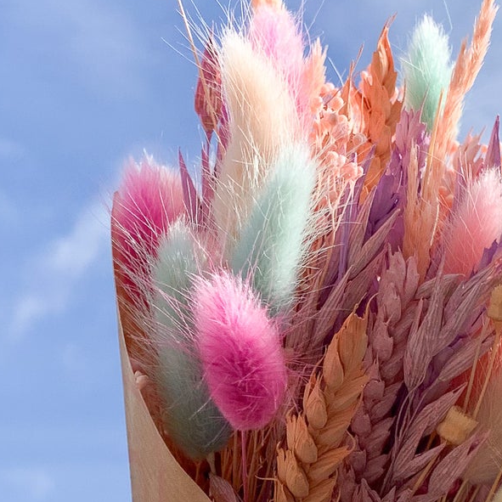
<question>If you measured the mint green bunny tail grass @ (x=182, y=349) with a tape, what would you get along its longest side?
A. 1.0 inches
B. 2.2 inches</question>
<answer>B. 2.2 inches</answer>
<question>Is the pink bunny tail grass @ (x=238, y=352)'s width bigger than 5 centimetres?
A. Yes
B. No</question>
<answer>B. No</answer>
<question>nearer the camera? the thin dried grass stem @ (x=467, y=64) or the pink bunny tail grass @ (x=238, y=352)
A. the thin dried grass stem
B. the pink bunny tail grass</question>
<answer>B. the pink bunny tail grass</answer>
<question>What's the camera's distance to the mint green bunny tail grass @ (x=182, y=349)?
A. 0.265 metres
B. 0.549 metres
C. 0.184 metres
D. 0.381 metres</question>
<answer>D. 0.381 metres</answer>
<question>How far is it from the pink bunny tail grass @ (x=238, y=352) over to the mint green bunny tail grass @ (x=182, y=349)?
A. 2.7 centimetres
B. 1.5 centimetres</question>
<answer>A. 2.7 centimetres</answer>
